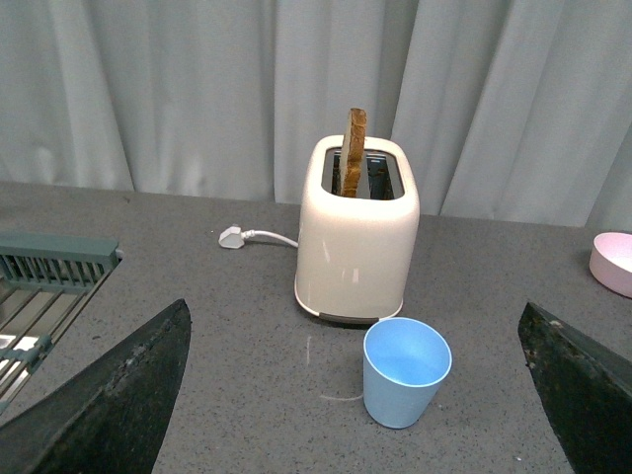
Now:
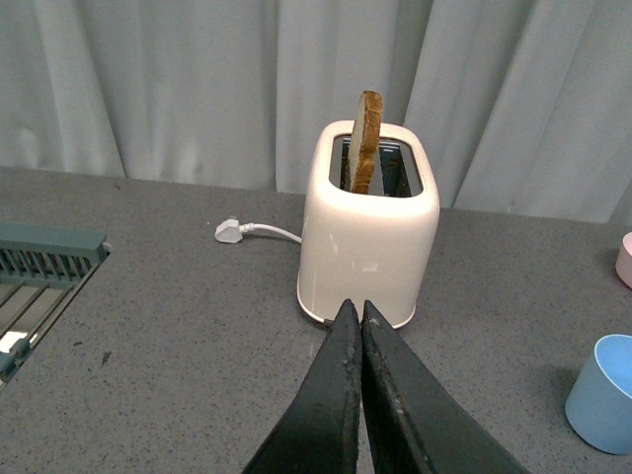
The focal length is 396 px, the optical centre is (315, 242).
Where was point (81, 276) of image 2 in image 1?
[94, 281]
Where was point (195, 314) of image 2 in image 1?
[201, 311]
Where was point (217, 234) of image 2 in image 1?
[221, 240]
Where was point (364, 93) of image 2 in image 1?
[351, 110]
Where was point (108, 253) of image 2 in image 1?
[120, 259]
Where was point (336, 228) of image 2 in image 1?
[328, 228]
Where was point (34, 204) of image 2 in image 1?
[50, 216]
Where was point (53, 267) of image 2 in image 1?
[69, 273]
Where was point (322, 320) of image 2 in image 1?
[317, 314]
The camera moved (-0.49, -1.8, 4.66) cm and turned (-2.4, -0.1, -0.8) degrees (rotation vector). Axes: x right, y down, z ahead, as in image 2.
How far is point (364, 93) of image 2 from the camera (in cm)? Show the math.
Same point in image 1: (351, 110)
Lens distortion: small
With the camera's turn undone = (351, 110) rotated by (2.4, 0.1, 0.8) degrees = (354, 92)
Parallax in x = 354 - 364 = -10 px
Pixels from centre = 354 - 315 = 39 px
Depth = (focal length * move right - pixels from centre * move ahead) / parallax = (396 * (-0.49) - 39 * 4.66) / (-10) = (-194.04 - 181.74) / (-10) = -375.78 / (-10) = 37.6 cm
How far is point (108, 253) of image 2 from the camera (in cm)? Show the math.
Same point in image 1: (120, 259)
Lens distortion: small
With the camera's turn undone = (120, 259) rotated by (2.4, 0.1, 0.8) degrees = (121, 240)
Parallax in x = 121 - 108 = 13 px
Pixels from centre = 121 - 315 = -194 px
Depth = (focal length * move right - pixels from centre * move ahead) / parallax = (396 * (-0.49) - (-194) * 4.66) / 13 = (-194.04 - (-904.04)) / 13 = 710 / 13 = 54.6 cm
